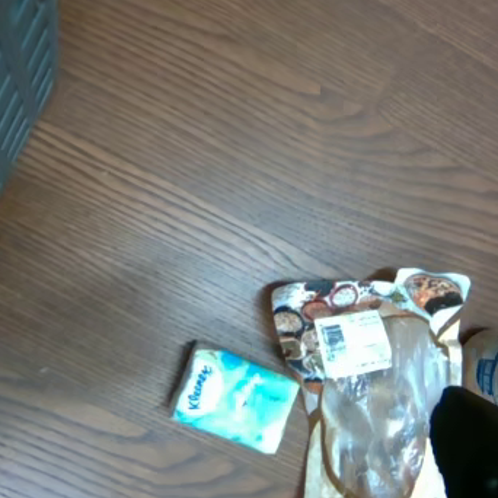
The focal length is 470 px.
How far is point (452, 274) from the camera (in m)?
0.343
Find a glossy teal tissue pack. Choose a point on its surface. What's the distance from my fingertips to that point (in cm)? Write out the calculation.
Where the fingertips would meet: at (200, 406), depth ≈ 9.5 cm
Glossy teal tissue pack: at (235, 398), depth ≈ 31.0 cm
Ahead = object depth - fingertip depth = 31.0 - 9.5 = 21.5 cm
Right of the fingertips ≈ 2.0 cm
Down from the fingertips ≈ 7.1 cm
Distance = √(ahead² + right² + down²) = √(21.5² + 2.0² + 7.1²) = 22.7 cm
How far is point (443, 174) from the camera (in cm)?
38.0
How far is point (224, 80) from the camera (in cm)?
35.3
